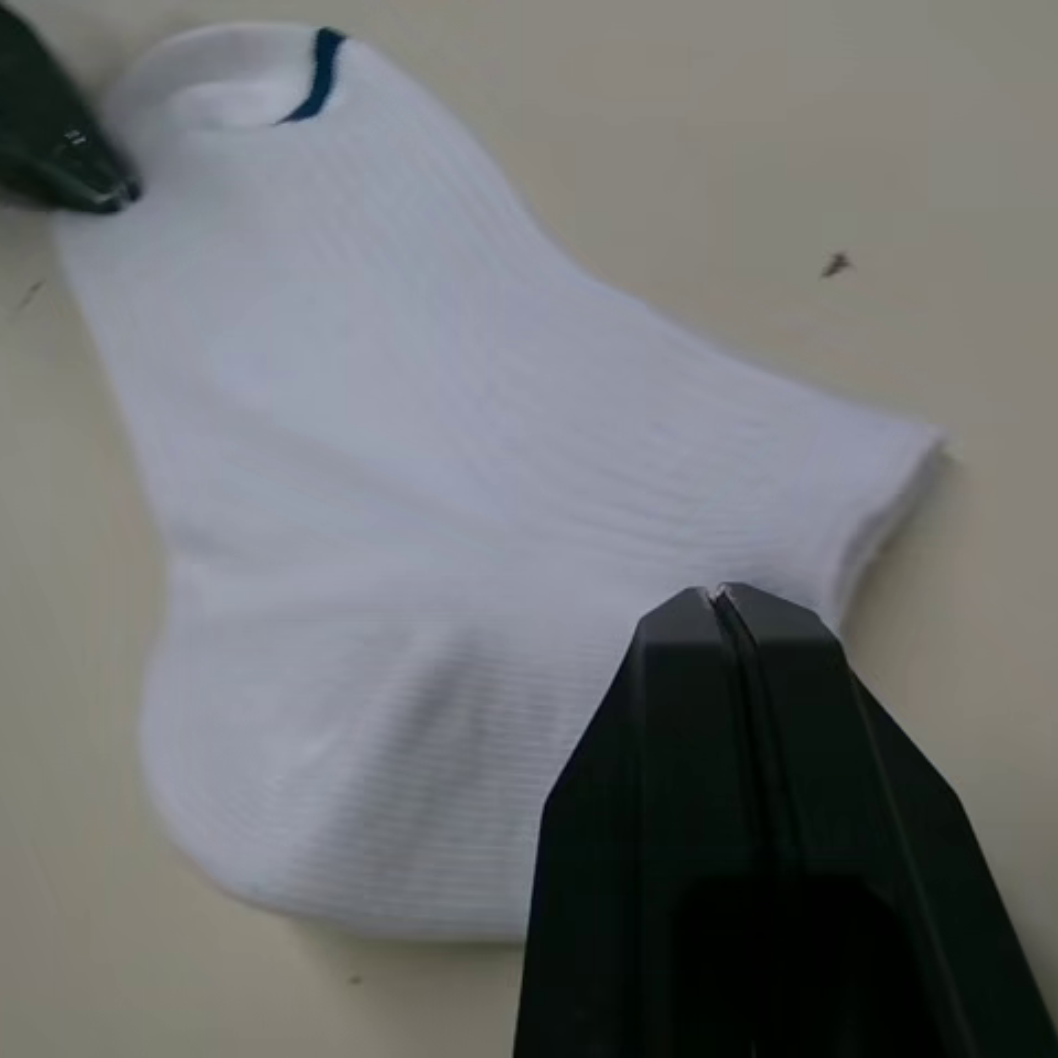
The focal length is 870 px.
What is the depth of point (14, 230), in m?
0.174
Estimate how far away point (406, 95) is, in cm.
17.9
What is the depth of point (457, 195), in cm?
15.4
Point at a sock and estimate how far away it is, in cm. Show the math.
Position in the image: (433, 457)
Opposite edges: (163, 816), (551, 244)
Size in pixels = sqrt((551 - 163)^2 + (816 - 244)^2) = 691 px
Real size ≈ 9.9 cm
Depth = focal length * real size / size in pixels = 870 * 9.9 / 691 = 12.5 cm
